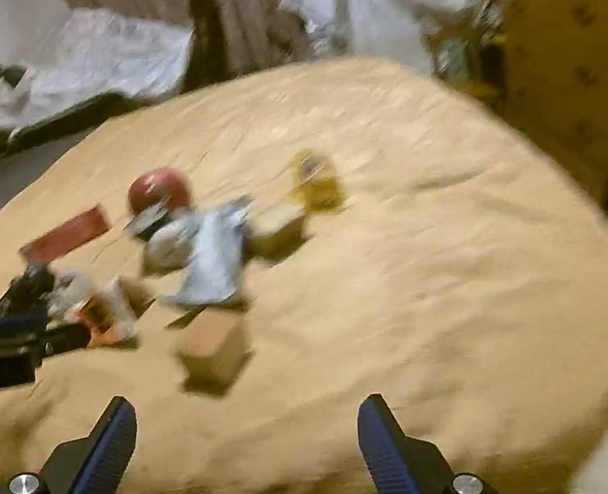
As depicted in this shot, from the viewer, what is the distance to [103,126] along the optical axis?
1365 millimetres

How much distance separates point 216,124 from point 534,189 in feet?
2.34

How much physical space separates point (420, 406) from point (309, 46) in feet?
7.45

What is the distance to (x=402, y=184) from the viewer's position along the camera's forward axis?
0.45m

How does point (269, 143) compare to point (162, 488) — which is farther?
point (269, 143)

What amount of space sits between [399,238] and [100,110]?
172.3 centimetres

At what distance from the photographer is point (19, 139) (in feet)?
4.93

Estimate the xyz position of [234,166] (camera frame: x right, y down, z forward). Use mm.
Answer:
(-105, -124, 620)

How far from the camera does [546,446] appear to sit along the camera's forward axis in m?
0.19

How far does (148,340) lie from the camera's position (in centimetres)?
31.9

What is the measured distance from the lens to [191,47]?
201.9 cm

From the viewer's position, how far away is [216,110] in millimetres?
1031

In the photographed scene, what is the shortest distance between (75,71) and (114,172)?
5.150 feet

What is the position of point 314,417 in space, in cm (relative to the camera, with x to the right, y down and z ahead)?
(0.8, 10.2, 23.5)

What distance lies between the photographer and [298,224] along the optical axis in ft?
1.28

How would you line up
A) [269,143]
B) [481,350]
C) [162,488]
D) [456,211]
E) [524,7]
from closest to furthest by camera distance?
[162,488] → [481,350] → [456,211] → [269,143] → [524,7]

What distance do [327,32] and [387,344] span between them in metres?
2.08

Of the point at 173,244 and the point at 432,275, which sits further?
the point at 173,244

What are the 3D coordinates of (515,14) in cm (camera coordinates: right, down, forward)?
(85.0, -91.3, 126.5)

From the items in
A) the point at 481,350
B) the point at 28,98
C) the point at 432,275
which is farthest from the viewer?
the point at 28,98

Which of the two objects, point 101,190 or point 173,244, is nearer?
point 173,244

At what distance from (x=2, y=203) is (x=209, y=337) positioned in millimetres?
958

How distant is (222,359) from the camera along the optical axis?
260 mm
